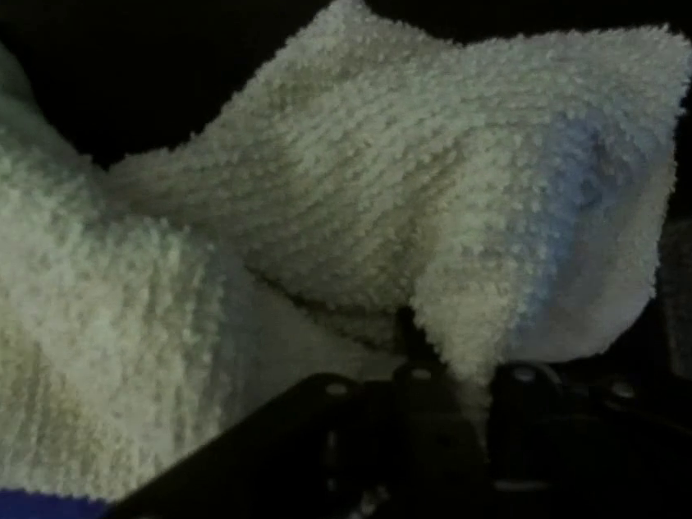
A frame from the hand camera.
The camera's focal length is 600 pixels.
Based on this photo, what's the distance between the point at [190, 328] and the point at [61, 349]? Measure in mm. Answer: ~33 millimeters
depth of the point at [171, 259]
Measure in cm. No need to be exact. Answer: ~13 centimeters
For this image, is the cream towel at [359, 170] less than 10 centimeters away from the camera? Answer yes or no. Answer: no
